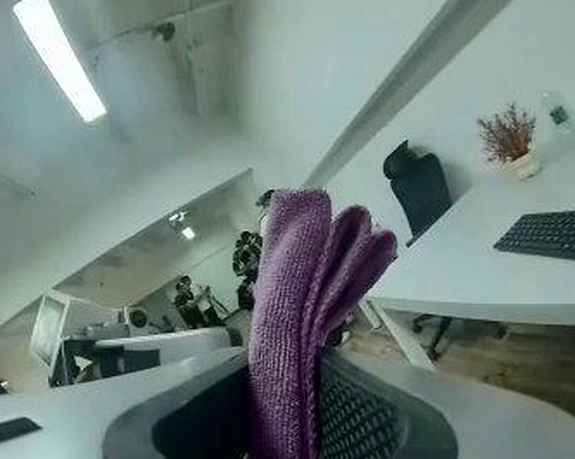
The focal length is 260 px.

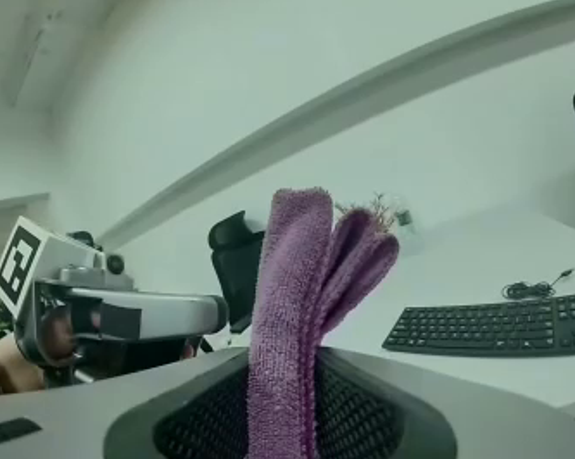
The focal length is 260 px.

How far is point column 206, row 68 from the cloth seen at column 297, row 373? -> 157.9 cm.
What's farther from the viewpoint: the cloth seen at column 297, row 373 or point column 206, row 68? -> Point column 206, row 68.
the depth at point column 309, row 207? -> 10.7 cm.
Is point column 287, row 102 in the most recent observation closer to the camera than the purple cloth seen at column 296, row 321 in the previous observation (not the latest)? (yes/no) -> No.
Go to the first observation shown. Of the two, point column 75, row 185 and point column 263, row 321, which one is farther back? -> Point column 75, row 185.
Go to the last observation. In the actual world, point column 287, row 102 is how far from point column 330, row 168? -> 37.5 cm.
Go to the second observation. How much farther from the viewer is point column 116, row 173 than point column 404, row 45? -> 95.3 cm.
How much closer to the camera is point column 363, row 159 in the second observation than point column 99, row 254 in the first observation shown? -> 158.7 cm.
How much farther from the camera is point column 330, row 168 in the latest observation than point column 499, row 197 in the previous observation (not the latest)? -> 46.9 cm.
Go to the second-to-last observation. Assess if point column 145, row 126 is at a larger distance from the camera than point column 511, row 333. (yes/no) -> Yes.
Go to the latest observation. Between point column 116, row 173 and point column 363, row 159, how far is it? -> 182.7 cm.
